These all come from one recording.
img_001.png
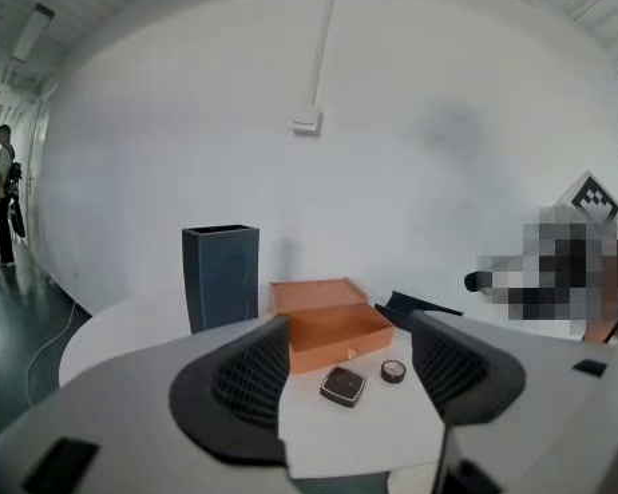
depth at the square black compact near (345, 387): 31.4 cm
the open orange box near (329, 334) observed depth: 48.3 cm
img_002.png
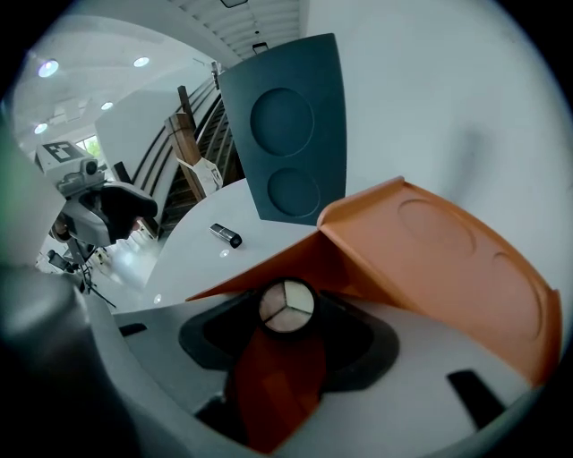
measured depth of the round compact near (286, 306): 9.6 cm
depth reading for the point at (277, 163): 16.9 cm
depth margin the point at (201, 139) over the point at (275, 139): 113.6 cm
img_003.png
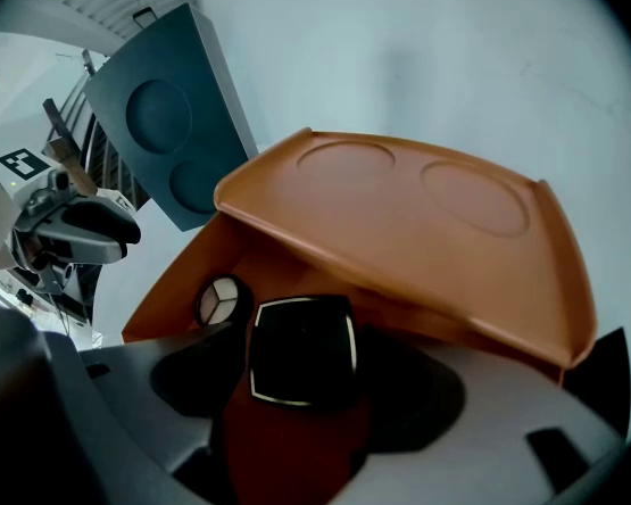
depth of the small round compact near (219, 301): 12.5 cm
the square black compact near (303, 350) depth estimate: 9.9 cm
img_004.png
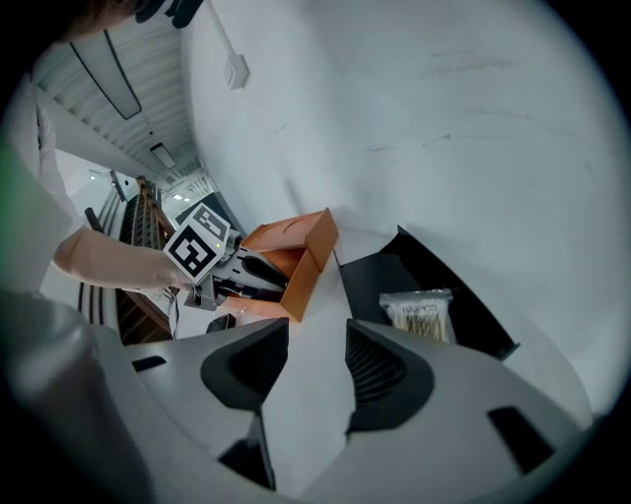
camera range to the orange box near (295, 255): 31.0 cm
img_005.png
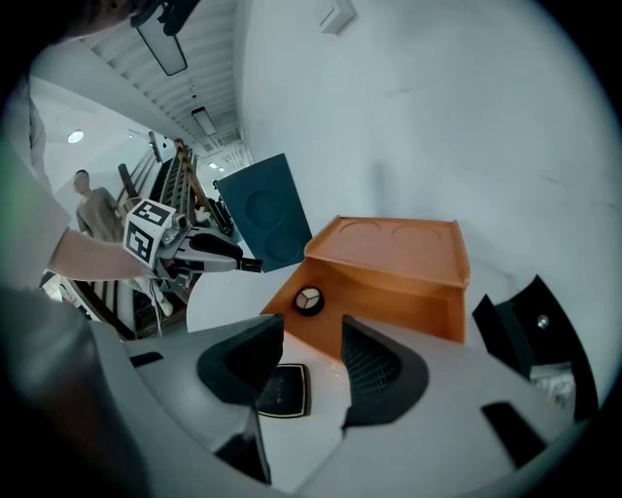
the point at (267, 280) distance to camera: 34.1 cm
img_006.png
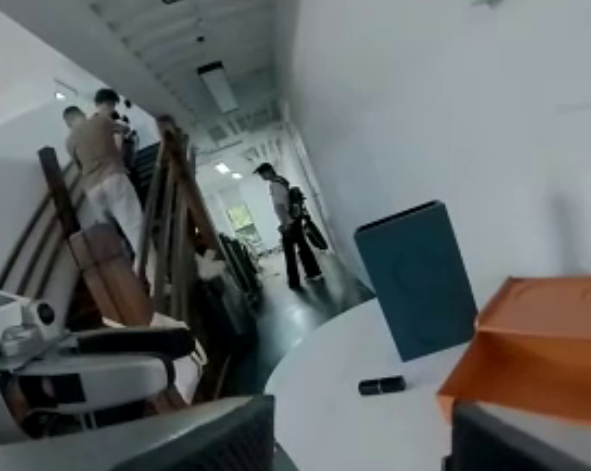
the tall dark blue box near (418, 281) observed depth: 48.4 cm
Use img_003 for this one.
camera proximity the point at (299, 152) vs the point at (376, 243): the point at (376, 243)
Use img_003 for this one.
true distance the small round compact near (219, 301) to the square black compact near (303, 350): 7.7 cm
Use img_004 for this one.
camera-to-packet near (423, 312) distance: 12.9 cm
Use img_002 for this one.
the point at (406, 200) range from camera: 11.4 cm
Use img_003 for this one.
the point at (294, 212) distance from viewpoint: 10.2 cm
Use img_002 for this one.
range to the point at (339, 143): 12.6 cm
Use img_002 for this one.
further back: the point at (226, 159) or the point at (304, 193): the point at (226, 159)
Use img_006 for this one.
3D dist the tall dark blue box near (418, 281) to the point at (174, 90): 348.3 cm
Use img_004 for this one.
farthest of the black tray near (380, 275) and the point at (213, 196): the point at (213, 196)
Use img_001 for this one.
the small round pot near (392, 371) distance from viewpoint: 34.4 cm
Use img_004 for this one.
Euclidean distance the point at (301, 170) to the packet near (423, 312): 41.7 cm
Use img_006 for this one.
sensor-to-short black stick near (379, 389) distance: 46.4 cm
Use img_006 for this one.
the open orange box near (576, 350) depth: 29.4 cm
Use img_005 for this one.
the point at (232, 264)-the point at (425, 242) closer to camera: the point at (425, 242)
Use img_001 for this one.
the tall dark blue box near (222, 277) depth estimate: 40.4 cm
